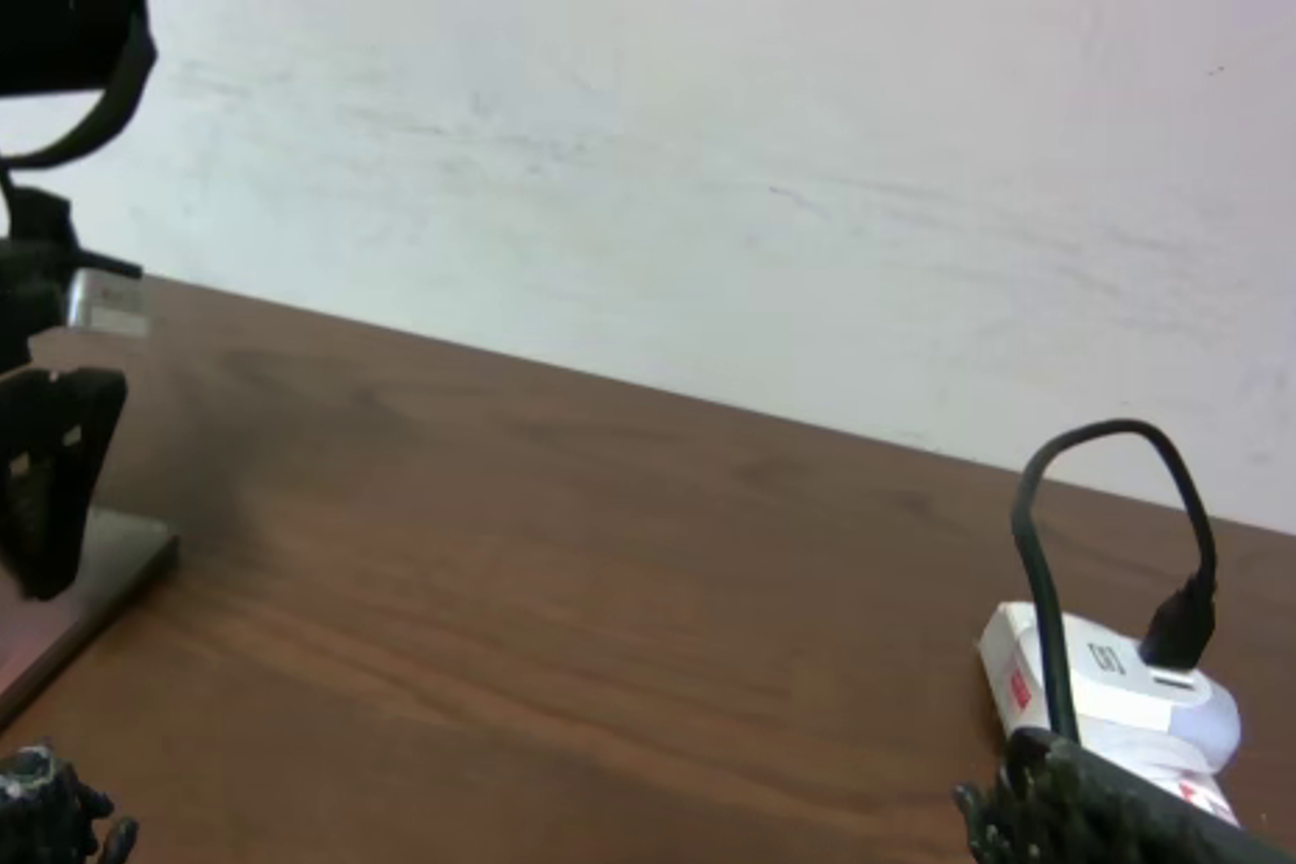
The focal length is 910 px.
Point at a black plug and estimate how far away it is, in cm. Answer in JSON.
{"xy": [1183, 622], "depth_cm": 30.8}
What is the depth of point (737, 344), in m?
0.578
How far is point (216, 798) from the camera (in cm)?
28.4
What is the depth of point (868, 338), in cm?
55.6
